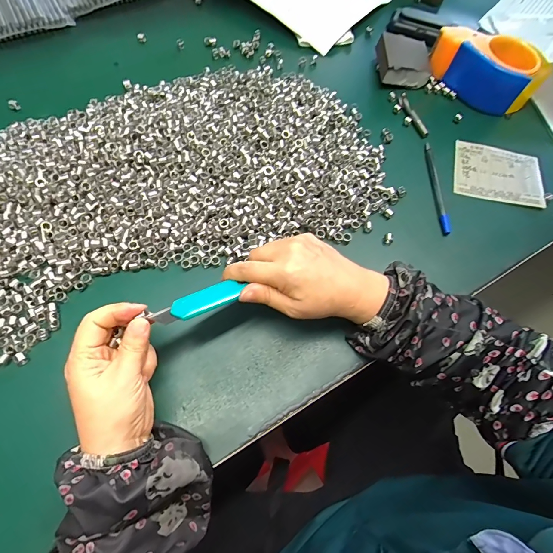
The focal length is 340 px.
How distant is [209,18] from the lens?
1.859 ft

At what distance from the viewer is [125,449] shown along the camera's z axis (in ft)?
0.809

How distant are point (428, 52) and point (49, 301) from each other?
60.2cm

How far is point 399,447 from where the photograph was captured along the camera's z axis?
61.5 centimetres

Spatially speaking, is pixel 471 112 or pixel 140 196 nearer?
pixel 140 196

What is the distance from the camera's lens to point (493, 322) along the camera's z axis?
12.10 inches

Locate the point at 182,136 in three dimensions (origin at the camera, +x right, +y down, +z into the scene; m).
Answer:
(-0.113, -0.170, 0.410)

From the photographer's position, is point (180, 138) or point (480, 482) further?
point (180, 138)

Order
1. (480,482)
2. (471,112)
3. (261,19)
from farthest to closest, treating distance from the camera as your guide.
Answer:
(261,19), (471,112), (480,482)

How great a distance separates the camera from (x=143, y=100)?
45.5cm

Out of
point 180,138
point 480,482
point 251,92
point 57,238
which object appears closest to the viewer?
point 480,482

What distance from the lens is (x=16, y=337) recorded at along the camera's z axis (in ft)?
1.070

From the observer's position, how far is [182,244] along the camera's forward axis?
0.374 meters

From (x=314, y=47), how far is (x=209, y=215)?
35.8 centimetres

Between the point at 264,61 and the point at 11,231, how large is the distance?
416 mm

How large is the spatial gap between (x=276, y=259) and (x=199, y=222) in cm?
13.2

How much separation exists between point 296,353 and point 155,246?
18.9 cm

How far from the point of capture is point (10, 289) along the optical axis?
346mm

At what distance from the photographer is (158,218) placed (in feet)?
1.238

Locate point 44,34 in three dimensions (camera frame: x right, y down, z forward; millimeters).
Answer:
(-365, -381, 532)

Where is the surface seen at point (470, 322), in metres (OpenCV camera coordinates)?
(0.173, 0.041, 0.301)

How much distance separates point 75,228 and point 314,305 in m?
0.273

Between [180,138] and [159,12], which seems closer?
[180,138]
